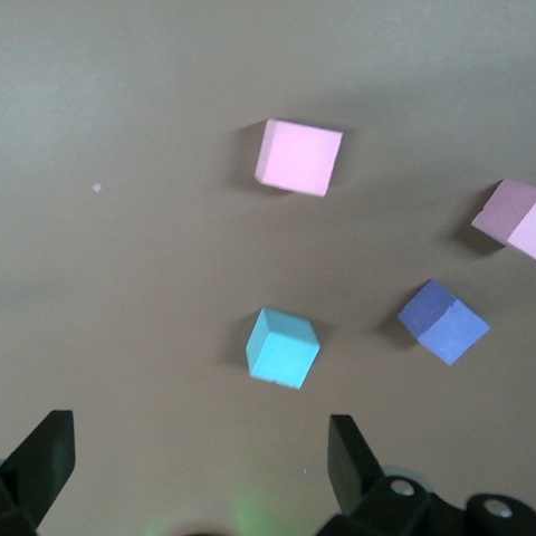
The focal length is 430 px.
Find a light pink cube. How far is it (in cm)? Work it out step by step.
Pixel: (298, 153)
Edges: (290, 189), (305, 125)
Size in pixels = √((305 − 290)² + (189 − 125)²) = 66 px
Real size ≈ 5.9 cm
Depth = focal length × real size ÷ size in pixels = 430 × 5.9 ÷ 66 = 38.4 cm
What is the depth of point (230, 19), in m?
0.41
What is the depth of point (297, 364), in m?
0.49
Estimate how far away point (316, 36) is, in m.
0.42
